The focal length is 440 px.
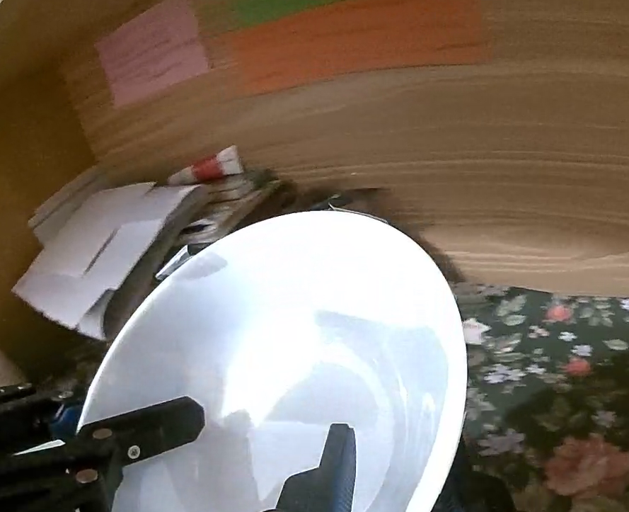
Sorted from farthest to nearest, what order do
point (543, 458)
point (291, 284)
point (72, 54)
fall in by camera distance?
point (72, 54) → point (543, 458) → point (291, 284)

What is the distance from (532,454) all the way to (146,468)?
0.221 metres

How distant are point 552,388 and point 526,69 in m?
0.229

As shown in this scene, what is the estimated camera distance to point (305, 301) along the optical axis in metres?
0.170

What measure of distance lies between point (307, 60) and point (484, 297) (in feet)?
0.806

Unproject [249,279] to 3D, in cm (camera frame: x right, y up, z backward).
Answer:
(-2.7, -0.9, -17.7)

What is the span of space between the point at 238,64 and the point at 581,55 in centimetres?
27.6

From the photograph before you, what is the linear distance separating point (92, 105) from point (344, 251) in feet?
1.520

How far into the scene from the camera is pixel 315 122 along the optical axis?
368mm

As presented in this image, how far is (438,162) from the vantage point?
1.113 feet

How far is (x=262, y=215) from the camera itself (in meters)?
0.378

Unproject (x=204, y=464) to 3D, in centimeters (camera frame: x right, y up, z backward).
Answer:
(-4.6, -8.0, -15.5)

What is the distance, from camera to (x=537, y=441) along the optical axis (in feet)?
0.760

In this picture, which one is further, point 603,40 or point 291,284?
point 603,40

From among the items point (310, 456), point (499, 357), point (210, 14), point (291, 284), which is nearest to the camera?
point (310, 456)

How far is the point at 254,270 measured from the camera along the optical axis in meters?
0.176

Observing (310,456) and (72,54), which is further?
(72,54)

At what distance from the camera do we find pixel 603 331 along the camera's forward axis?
11.66 inches

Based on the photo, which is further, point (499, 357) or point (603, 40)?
point (499, 357)

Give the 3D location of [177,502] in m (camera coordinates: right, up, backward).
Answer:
(-0.056, -0.090, -0.143)

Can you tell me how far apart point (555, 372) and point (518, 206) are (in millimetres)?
136

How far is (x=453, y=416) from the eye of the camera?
0.083 metres

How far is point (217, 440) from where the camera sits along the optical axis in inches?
6.38
